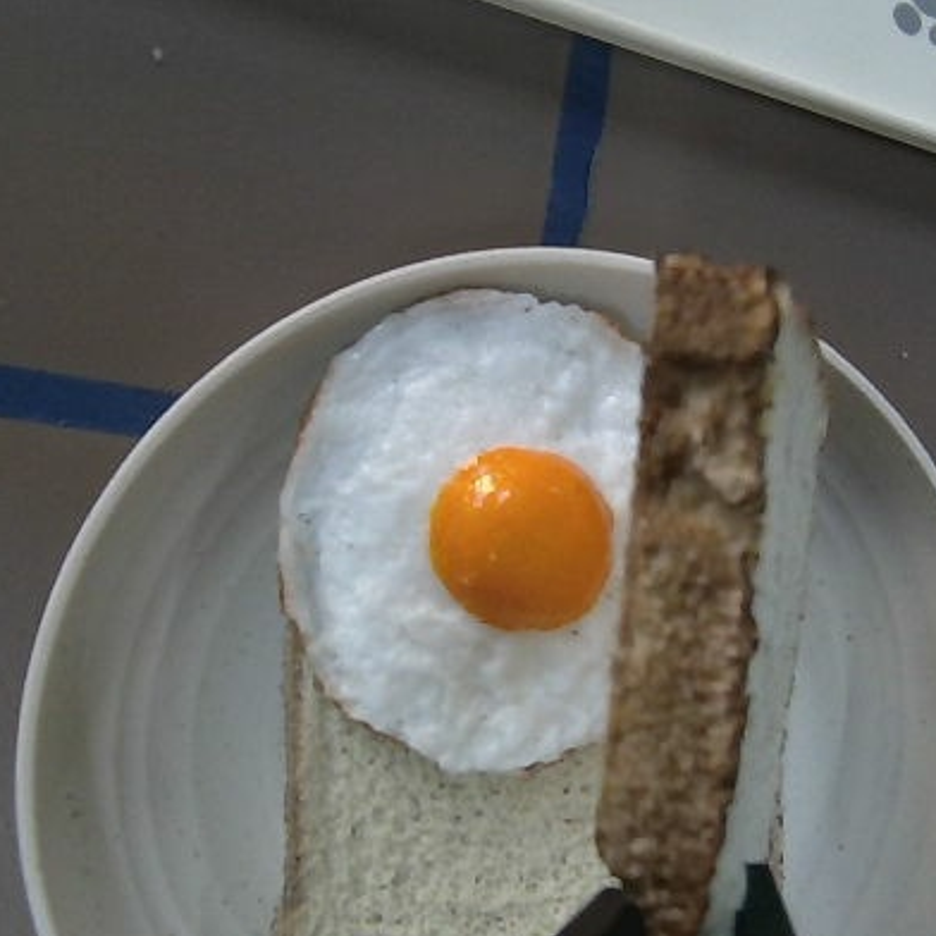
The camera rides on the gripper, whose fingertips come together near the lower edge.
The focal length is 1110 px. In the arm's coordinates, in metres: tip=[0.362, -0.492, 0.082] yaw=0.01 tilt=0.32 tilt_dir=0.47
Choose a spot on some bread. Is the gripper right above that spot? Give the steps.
Bread: pixel (734, 395)
Going straight down, the gripper lands at: (555, 830)
Error right in the picture: about -0.002 m
Error up in the picture: about 0.073 m
Picture right, in the arm's axes = (cos(yaw), sin(yaw)) = (cos(0.01), sin(0.01)) = (1.000, 0.010)
Picture up, in the arm's axes = (-sin(yaw), cos(yaw)) = (-0.010, 1.000)
Move = error right * picture right + error up * picture up = -0.002 * (1.000, 0.010) + 0.073 * (-0.010, 1.000) = (-0.003, 0.073) m
New position = tip + move = (0.362, -0.492) + (-0.003, 0.073) = (0.359, -0.419) m
Distance to move = sqrt((-0.003)^2 + 0.073^2) = 0.073 m
Lined up (within 0.02 m)? 0.073 >= 0.02, so no
